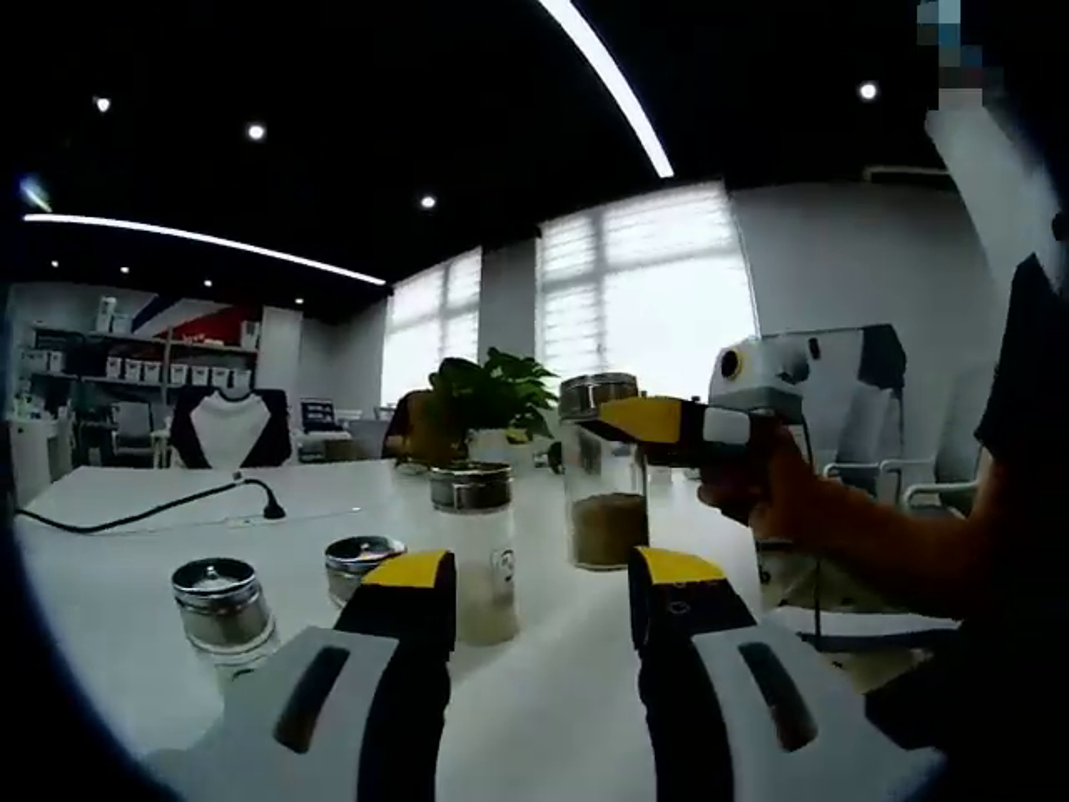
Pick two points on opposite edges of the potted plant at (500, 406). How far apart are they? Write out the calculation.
Actual span ≈ 33.1 cm
Edge pixels: (433, 395), (542, 413)
Apparent span = √((542 − 433)² + (413 − 395)²) = 110 px
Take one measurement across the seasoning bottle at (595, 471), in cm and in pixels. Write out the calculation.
Actual span ≈ 4.9 cm
Edge pixels: (565, 474), (643, 468)
Apparent span = √((643 − 565)² + (474 − 468)²) = 78 px
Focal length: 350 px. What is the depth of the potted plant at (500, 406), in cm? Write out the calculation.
Depth = focal length × actual span ÷ apparent span = 350 × 33.1 ÷ 110 = 105.3 cm
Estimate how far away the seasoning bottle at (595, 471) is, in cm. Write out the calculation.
Depth = focal length × actual span ÷ apparent span = 350 × 4.9 ÷ 78 = 22.0 cm
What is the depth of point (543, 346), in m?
2.896
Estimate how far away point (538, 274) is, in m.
2.945
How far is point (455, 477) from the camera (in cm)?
20.6
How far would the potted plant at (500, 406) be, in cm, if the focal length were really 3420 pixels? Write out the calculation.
Depth = focal length × actual span ÷ apparent span = 3420 × 33.1 ÷ 110 = 1029.1 cm
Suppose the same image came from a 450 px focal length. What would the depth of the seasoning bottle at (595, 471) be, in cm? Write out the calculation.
Depth = focal length × actual span ÷ apparent span = 450 × 4.9 ÷ 78 = 28.3 cm
